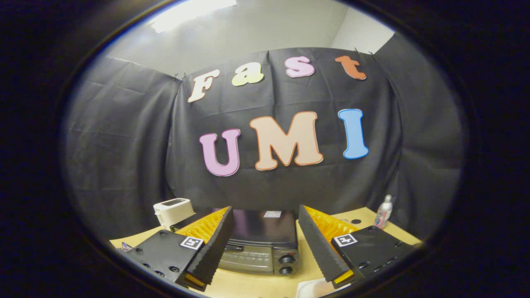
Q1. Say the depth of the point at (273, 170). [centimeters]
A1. 69 cm

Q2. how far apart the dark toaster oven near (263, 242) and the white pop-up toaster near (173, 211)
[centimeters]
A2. 51 cm

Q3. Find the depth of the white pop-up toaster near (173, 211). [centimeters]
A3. 47 cm

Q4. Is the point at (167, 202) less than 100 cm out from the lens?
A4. yes

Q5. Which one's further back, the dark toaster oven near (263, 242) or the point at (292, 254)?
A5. the dark toaster oven near (263, 242)

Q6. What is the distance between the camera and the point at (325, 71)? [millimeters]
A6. 631 mm

